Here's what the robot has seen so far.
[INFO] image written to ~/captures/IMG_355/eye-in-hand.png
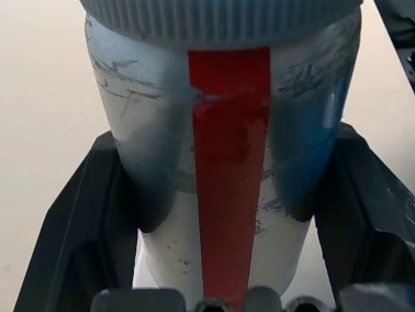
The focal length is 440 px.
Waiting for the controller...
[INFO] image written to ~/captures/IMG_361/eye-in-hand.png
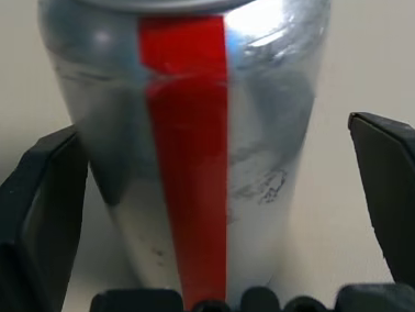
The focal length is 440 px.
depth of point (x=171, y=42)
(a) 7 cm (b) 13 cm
a

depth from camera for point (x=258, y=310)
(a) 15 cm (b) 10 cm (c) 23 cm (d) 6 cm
d

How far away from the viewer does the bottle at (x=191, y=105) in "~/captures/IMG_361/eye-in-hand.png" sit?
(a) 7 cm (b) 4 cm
a

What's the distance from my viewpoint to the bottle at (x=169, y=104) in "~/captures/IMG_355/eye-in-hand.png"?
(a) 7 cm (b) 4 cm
a

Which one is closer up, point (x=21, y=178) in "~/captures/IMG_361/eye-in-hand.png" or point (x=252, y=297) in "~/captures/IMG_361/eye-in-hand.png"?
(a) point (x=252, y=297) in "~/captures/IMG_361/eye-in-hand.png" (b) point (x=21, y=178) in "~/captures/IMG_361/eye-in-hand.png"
a

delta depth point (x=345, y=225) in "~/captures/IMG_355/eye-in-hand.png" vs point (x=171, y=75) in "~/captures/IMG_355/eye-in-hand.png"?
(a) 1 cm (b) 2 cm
b

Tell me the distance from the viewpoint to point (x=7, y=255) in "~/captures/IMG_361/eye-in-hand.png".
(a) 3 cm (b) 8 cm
b

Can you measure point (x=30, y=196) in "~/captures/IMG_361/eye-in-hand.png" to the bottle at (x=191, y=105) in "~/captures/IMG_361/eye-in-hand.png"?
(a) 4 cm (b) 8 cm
a

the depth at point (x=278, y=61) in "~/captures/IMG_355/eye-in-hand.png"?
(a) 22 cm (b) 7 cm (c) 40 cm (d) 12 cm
b

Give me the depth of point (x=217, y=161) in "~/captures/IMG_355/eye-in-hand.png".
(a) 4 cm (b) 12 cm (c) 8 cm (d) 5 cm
c

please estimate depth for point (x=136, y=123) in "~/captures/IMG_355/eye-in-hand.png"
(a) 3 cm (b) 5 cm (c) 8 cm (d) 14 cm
c

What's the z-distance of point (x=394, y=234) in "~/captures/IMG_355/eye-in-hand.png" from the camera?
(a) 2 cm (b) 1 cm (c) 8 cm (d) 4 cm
c

